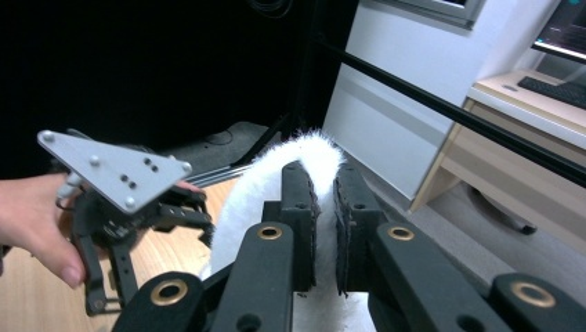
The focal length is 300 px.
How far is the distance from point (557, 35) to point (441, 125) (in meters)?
0.60

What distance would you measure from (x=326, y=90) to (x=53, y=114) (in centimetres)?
118.4

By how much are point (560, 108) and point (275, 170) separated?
4.591 ft

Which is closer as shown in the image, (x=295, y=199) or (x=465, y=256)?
(x=295, y=199)

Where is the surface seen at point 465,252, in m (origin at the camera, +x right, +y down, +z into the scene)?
(0.837, 0.421, 1.447)

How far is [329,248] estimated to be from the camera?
0.314 feet

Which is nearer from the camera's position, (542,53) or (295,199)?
(295,199)

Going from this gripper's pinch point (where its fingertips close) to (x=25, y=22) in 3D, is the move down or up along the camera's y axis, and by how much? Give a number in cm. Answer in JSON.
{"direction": "up", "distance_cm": 48.4}

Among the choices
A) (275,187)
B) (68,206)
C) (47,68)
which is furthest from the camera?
(47,68)

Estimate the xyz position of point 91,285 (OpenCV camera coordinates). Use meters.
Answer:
(-0.144, 0.086, 0.214)

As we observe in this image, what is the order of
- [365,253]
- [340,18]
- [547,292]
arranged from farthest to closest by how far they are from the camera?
[340,18], [365,253], [547,292]

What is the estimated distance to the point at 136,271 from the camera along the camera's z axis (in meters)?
0.49

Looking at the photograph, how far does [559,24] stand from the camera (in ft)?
4.15

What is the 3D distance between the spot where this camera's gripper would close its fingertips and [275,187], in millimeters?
32

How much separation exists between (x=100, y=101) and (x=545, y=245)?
7.544 feet

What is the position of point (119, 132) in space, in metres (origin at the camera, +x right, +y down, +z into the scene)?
(-0.837, -0.162, 1.446)

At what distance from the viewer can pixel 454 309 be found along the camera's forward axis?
0.05 metres

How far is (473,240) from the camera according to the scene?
1.52m

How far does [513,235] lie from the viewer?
5.228 feet

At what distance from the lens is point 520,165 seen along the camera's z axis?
46.38 inches

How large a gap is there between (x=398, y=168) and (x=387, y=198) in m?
0.19

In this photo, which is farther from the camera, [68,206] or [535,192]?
[535,192]

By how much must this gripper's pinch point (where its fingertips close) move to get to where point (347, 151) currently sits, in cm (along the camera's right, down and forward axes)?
(33.4, -9.5, 176.2)

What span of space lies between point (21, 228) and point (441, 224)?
170.2cm

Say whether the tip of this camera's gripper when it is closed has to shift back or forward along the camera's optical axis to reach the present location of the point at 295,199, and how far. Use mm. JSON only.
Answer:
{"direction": "back", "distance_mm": 29}

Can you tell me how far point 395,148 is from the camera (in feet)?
5.21

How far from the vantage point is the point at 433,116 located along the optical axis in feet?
4.51
